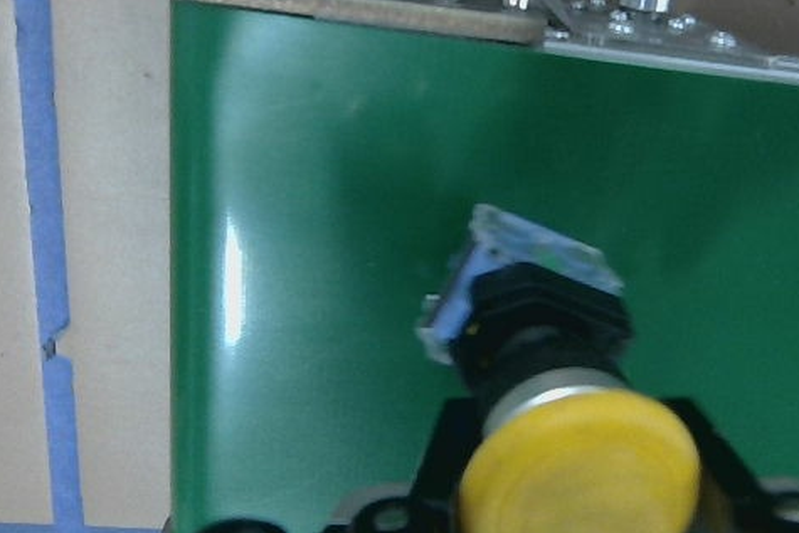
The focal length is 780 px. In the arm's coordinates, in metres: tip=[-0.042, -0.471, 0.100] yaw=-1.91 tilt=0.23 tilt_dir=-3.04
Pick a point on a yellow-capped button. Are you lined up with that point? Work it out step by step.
Yellow-capped button: at (589, 478)
Spot straight below the gripper: (566, 442)
Gap right in the picture ≈ -0.001 m
Gap up in the picture ≈ 0.015 m (measured in the arm's xy plane; from this camera angle, the point appears below the landing spot)
Picture right, in the arm's axes = (cos(yaw), sin(yaw)) = (cos(-1.91), sin(-1.91)) = (-0.333, -0.943)
Picture up, in the arm's axes = (-sin(yaw), cos(yaw)) = (0.943, -0.333)
Move = gap right · picture right + gap up · picture up = -0.001 · (-0.333, -0.943) + 0.015 · (0.943, -0.333) = (0.014, -0.004) m
Goal = tip + move = (-0.042, -0.471) + (0.014, -0.004) = (-0.028, -0.475) m
Distance to move = √(0.014² + (-0.004)²) = 0.015 m
Lined up (within 0.02 m)? 0.015 < 0.02, so yes
